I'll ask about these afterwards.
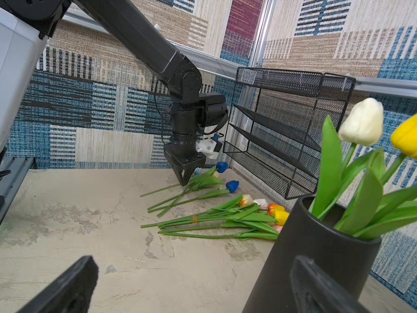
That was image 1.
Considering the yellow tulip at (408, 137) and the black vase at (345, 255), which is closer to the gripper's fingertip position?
The black vase
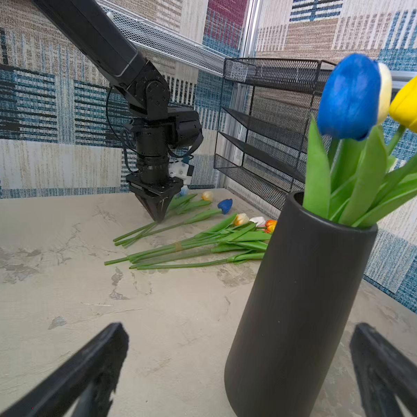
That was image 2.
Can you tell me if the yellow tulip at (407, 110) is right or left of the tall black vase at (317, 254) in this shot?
Right
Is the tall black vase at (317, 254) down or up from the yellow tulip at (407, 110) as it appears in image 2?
Down
